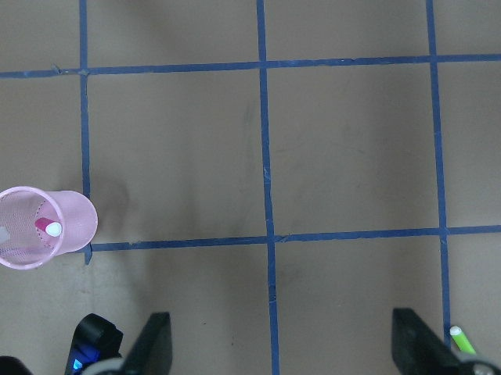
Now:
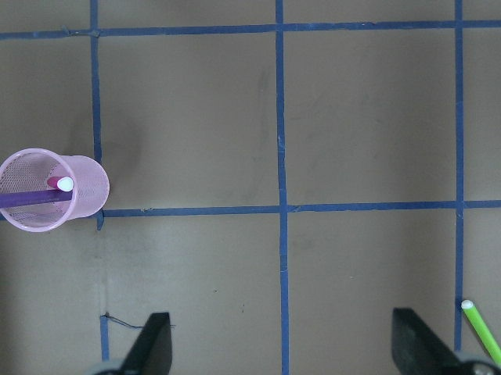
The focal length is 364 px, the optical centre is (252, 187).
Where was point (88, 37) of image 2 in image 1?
[78, 76]
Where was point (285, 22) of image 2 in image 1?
[268, 59]
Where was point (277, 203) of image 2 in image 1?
[264, 234]
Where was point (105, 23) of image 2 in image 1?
[94, 62]
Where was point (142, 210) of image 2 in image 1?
[130, 243]
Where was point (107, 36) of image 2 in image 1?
[96, 74]
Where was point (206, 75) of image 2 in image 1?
[192, 110]
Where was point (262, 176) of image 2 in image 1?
[249, 208]
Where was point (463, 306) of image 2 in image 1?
[452, 333]
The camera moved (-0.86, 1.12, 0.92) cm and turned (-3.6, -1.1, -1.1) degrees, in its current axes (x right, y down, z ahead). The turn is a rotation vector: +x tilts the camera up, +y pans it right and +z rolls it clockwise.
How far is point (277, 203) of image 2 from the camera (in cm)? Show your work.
In image 1: (264, 234)
Lens distortion: small
Corrected for the turn = (264, 234) rotated by (3.6, 1.1, 1.1) degrees = (270, 211)
Disparity in y = 211 - 203 = 8 px, too small to triangulate
Estimated depth ≈ 48.7 cm
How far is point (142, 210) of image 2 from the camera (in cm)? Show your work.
In image 1: (130, 243)
Lens distortion: small
Corrected for the turn = (130, 243) rotated by (3.6, 1.1, 1.1) degrees = (138, 217)
Disparity in y = 217 - 210 = 7 px, too small to triangulate
Estimated depth ≈ 48.7 cm
